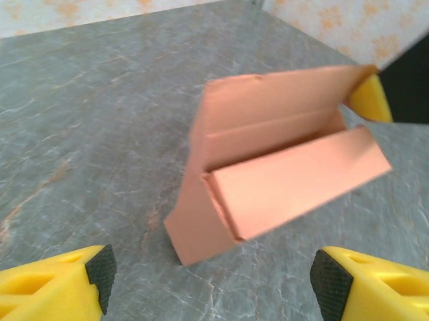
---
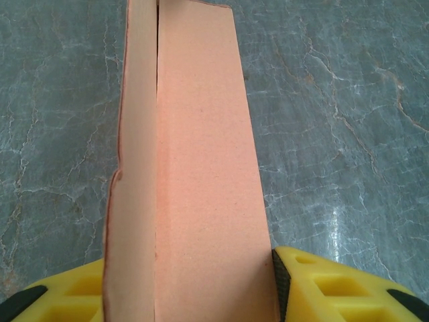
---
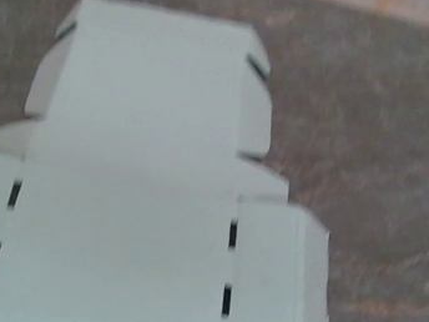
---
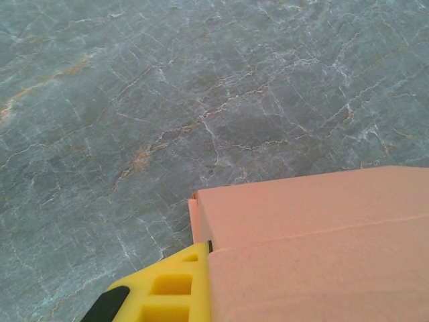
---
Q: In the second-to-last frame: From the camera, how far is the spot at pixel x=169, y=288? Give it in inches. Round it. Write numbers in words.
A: Twelve inches.
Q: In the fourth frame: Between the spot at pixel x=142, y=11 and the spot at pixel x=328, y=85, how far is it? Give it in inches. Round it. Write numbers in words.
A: Eight inches.
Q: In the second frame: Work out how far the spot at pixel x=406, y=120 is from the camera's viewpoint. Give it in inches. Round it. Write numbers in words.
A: Nine inches.
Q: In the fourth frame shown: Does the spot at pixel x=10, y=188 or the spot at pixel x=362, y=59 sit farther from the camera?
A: The spot at pixel x=362, y=59.
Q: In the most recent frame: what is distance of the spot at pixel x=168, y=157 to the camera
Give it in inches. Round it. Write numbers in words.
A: Eight inches.
